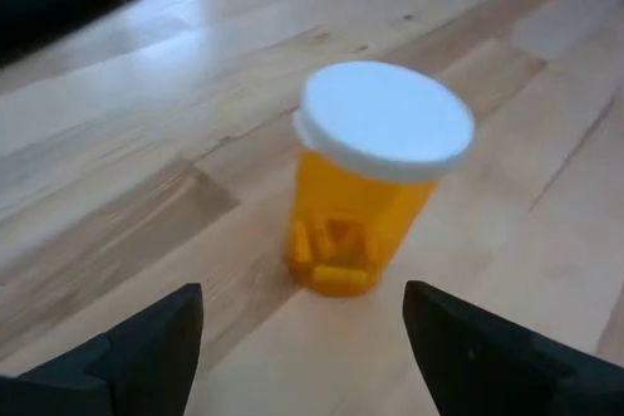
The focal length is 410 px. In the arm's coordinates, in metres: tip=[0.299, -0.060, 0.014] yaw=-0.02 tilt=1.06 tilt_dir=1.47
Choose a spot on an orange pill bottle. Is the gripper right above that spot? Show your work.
Orange pill bottle: pixel (368, 177)
Spot straight below the gripper: (286, 351)
Offset right in the image ≈ 0.009 m
Offset up in the image ≈ 0.016 m
Image right, in the arm's axes = (cos(yaw), sin(yaw)) = (cos(-0.02), sin(-0.02)) = (1.000, -0.020)
Image up, in the arm's axes = (-sin(yaw), cos(yaw)) = (0.020, 1.000)
Move = offset right · image right + offset up · image up = 0.009 · (1.000, -0.020) + 0.016 · (0.020, 1.000) = (0.009, 0.016) m
Target = tip + move = (0.299, -0.060) + (0.009, 0.016) = (0.308, -0.044) m
Length of the move = √(0.009² + 0.016²) = 0.018 m
Lined up (within 0.02 m)? 0.018 < 0.02, so yes
